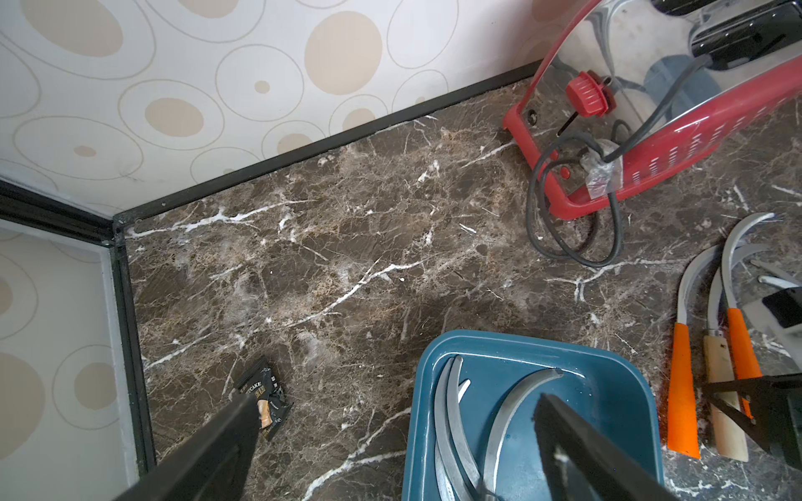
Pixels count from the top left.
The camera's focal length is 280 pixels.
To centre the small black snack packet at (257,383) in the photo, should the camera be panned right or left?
left
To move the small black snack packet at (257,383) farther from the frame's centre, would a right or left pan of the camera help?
right
